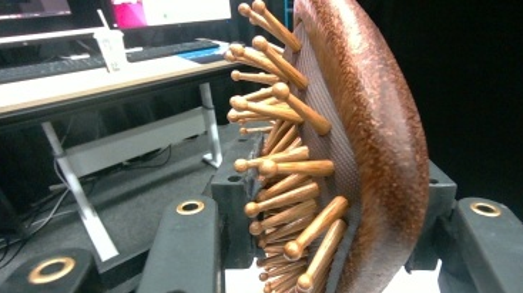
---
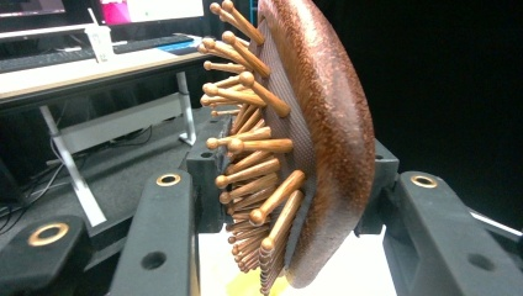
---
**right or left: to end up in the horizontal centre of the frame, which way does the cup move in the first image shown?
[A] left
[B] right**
B

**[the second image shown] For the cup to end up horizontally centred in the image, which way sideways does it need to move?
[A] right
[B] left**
A

